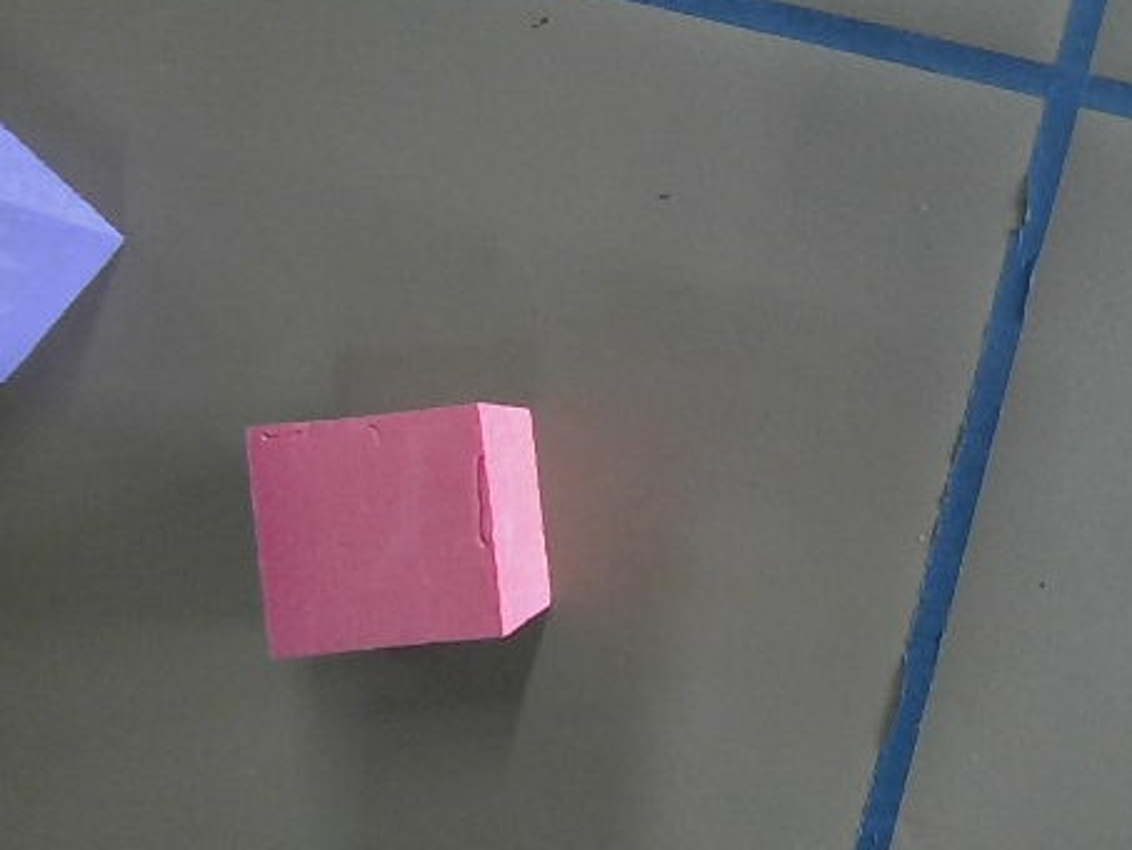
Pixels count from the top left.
- the red block @ (393, 528) aperture needed: 8.1 centimetres
